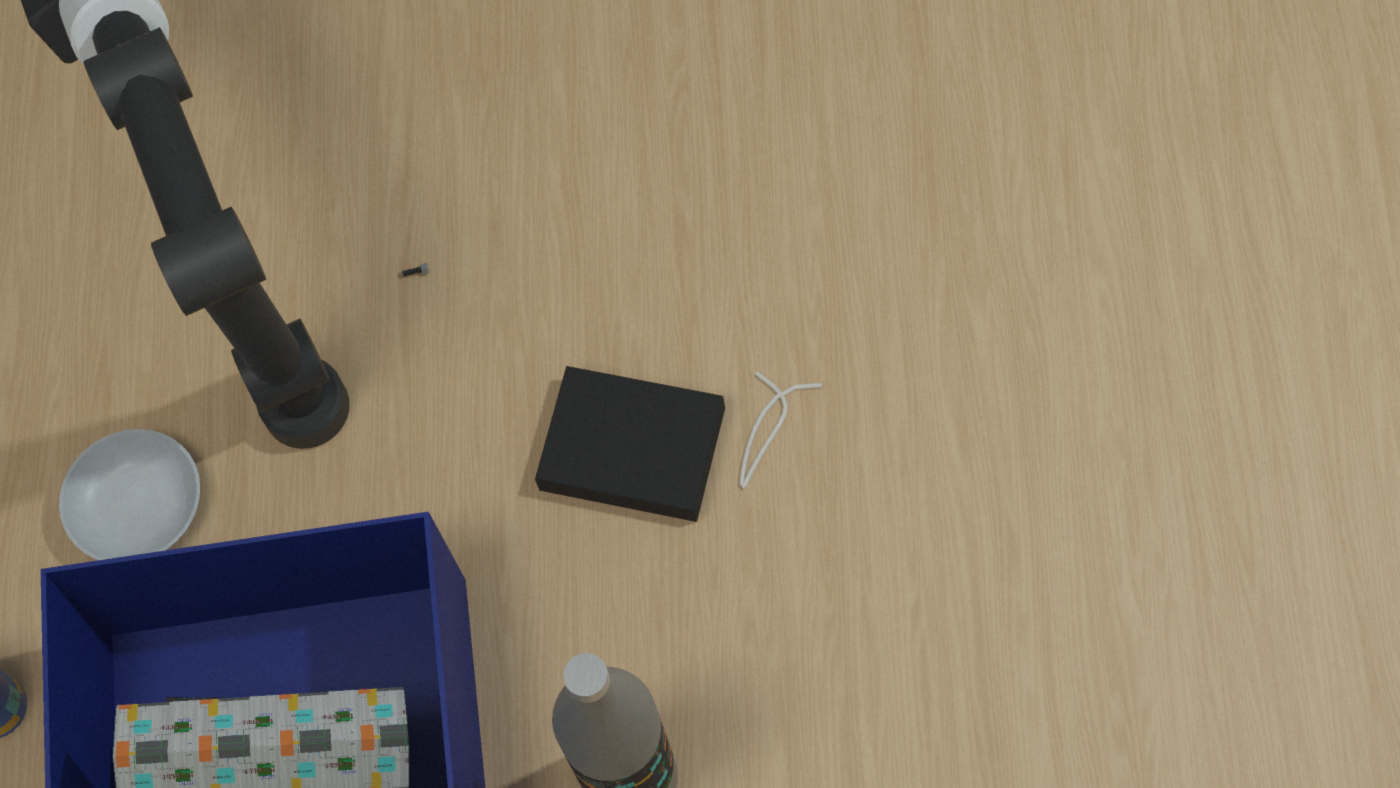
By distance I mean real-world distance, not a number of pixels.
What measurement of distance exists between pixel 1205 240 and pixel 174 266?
0.885 meters

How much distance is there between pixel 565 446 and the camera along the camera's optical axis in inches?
76.80

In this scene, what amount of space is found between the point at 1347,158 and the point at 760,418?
21.98 inches

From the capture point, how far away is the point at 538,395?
200.2cm

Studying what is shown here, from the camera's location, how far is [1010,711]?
1.868 m

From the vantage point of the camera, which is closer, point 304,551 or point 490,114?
point 304,551

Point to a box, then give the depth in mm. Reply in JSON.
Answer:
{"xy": [630, 443], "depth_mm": 1948}

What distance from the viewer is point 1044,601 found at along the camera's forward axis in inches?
74.82

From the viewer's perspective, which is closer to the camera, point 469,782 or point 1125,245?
point 469,782

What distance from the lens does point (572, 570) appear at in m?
1.940

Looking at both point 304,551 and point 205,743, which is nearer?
point 205,743

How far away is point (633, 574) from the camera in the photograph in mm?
1935

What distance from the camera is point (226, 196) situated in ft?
6.883

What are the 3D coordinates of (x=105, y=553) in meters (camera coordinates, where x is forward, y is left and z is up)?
(1.958, 0.495, -0.133)

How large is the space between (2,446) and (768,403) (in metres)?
0.660

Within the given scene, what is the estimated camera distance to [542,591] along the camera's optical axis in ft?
6.349

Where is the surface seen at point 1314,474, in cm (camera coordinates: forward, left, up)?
(192.4, -50.3, -6.6)

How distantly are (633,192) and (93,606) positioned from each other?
22.91 inches
